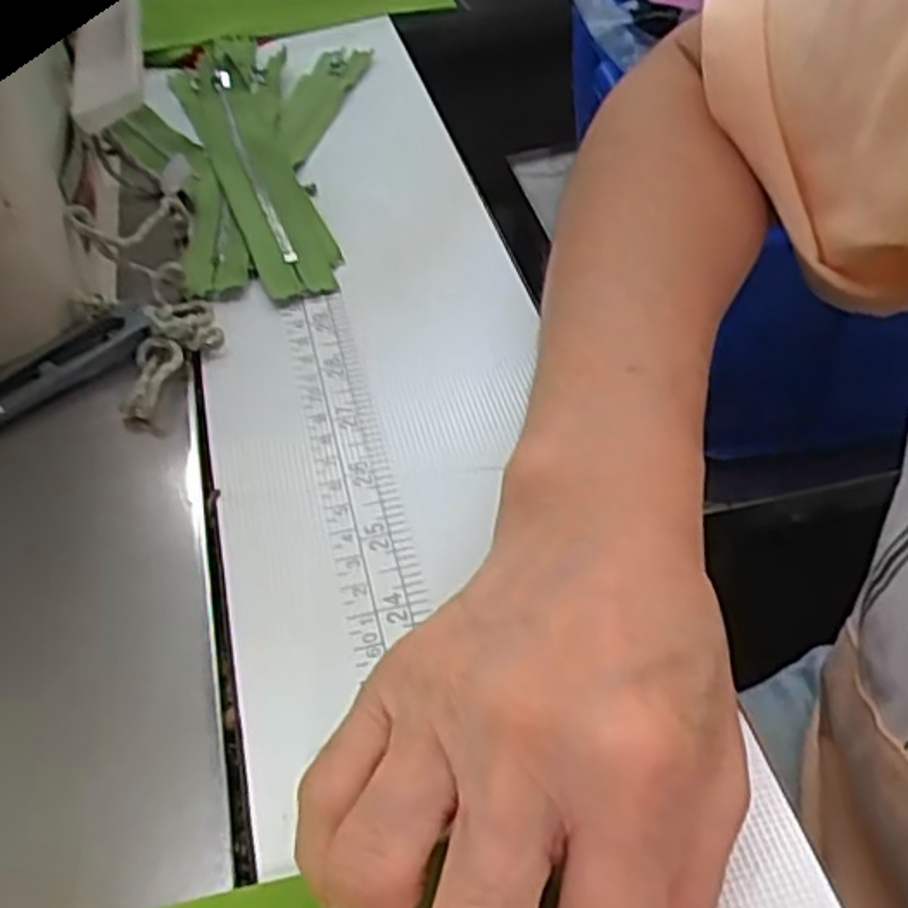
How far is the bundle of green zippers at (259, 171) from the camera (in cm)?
41.6
